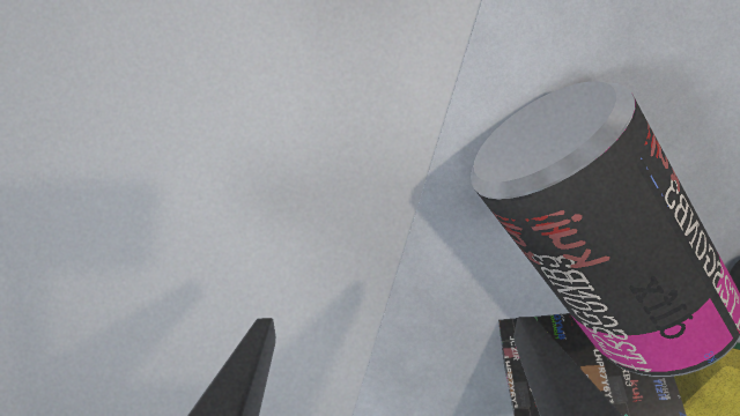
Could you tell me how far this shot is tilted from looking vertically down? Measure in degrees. ~31°
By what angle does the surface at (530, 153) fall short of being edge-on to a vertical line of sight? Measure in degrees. ~0°
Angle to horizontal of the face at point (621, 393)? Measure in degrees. ~54°
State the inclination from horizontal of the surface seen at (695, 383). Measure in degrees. ~89°
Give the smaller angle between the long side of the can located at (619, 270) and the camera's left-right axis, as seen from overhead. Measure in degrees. ~51°
